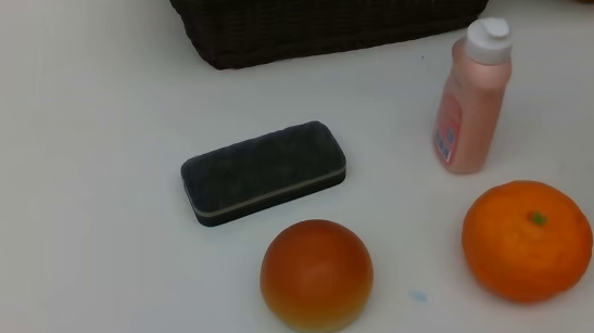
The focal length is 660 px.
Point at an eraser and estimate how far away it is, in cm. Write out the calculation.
Position in the image: (263, 171)
Opposite edges: (188, 197), (340, 146)
Span in the image = sqrt((340 - 188)**2 + (197 - 146)**2) = 160 px
Actual span ~ 10.4 cm
Distance from the camera = focal length * actual span / span in the image = 660 * 10.4 / 160 = 42.9 cm
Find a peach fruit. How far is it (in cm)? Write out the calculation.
Position in the image: (315, 273)
Opposite edges: (260, 276), (373, 276)
Span in the image = 373 - 260 = 113 px
Actual span ~ 6.1 cm
Distance from the camera = focal length * actual span / span in the image = 660 * 6.1 / 113 = 35.6 cm
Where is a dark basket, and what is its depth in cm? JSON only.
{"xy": [326, 8], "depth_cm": 47.2}
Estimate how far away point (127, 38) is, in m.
0.532
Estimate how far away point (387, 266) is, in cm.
39.6
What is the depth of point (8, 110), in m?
0.476
